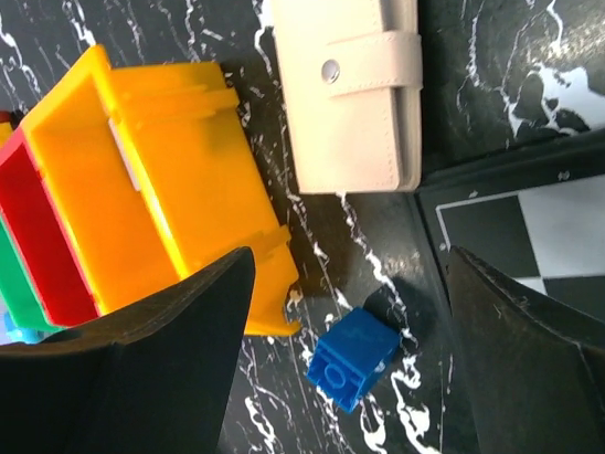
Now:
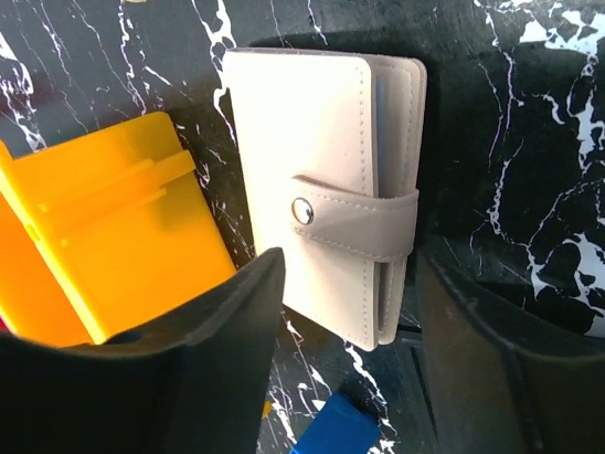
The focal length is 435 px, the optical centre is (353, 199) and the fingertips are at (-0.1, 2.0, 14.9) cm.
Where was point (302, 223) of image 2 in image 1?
[331, 83]
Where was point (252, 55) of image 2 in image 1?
out of view
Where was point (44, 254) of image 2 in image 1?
[121, 137]
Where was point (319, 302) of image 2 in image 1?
[346, 163]
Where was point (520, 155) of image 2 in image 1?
[484, 8]
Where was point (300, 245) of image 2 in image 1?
[329, 109]
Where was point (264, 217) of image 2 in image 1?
[299, 101]
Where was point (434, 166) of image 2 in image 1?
[423, 40]
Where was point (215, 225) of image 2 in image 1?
[253, 159]
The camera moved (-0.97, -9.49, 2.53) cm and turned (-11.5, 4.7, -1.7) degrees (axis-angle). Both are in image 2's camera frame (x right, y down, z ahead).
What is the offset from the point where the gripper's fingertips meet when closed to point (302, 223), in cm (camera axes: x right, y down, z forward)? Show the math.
Match in image 1: (331, 83)
Lens distortion: small
Without the rotation = (331, 83) rotated by (11.5, -4.7, 1.7) degrees = (297, -20)
Shift in y = -20 − 223 = -243 px
Pixels from centre = -20 − 199 = -219 px
Depth = (focal length × move down − pixels from centre × move ahead) / shift = (435 × (-9.49) − (-219) × 2.53) / (-243) = (-4128.15 − (-554.07)) / (-243) = -3574.08 / (-243) = 14.7 cm
Right of the camera = (x − centre x) × depth / focal length = (302 − 353) × 14.7 / 435 = -1.7 cm
Down from the camera = (y − centre y) × depth / focal length = (223 − 199) × 14.7 / 435 = 0.8 cm
Offset = (right, down, depth) − fingertips = (-1.7, 0.8, 14.7) − (-0.1, 2.0, 14.9) = (-1.6, -1.2, -0.2) cm
Between the fingers? maybe
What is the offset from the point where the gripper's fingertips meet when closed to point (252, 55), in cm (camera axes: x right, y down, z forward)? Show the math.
Match in image 1: out of view, so can't triangulate
Estimated depth ≈ 14.7 cm
Right of the camera = (x − centre x) × depth / focal length = (252 − 353) × 14.7 / 435 = -3.4 cm
Down from the camera = (y − centre y) × depth / focal length = (55 − 199) × 14.7 / 435 = -4.9 cm
Offset = (right, down, depth) − fingertips = (-3.4, -4.9, 14.7) − (-0.1, 2.0, 14.9) = (-3.3, -6.9, -0.2) cm
Between the fingers? no
